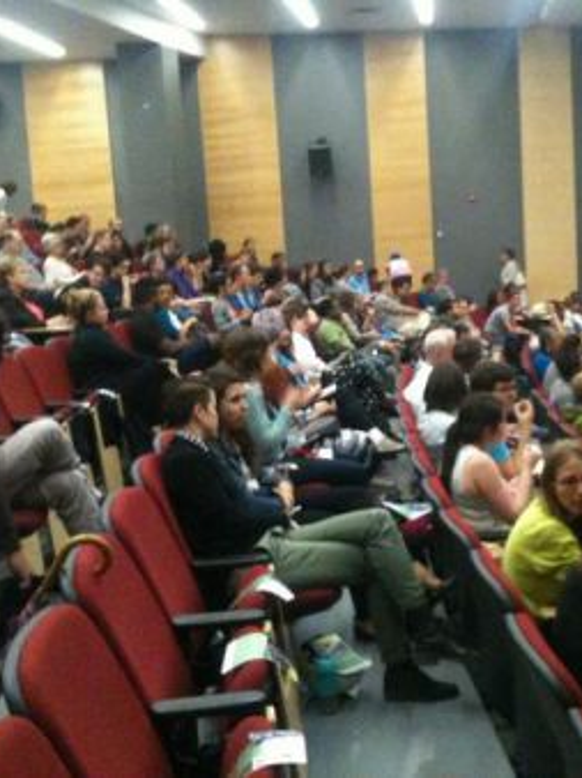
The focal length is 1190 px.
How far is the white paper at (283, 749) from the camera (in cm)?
224.2
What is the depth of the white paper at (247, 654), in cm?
270.9
